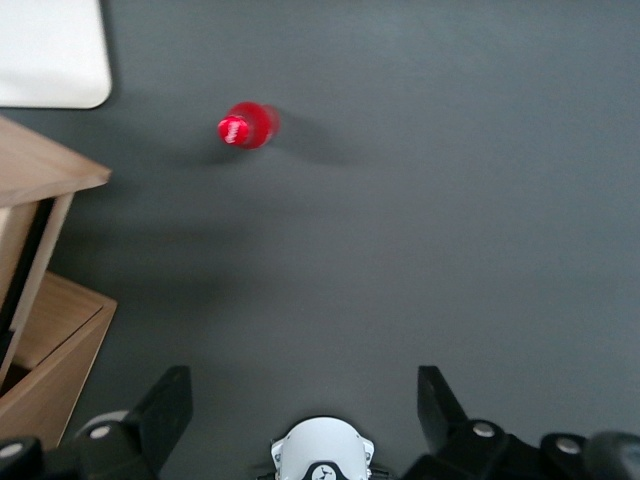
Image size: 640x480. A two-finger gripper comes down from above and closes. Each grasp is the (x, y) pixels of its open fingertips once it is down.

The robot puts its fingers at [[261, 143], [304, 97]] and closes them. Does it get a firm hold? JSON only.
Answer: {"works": false, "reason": "finger_hits_object"}

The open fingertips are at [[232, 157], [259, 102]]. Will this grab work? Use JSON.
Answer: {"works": true}

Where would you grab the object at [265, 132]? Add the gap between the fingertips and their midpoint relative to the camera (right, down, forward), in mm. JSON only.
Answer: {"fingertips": [[242, 97], [252, 157]], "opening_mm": 60, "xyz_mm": [-79, -116, 396]}

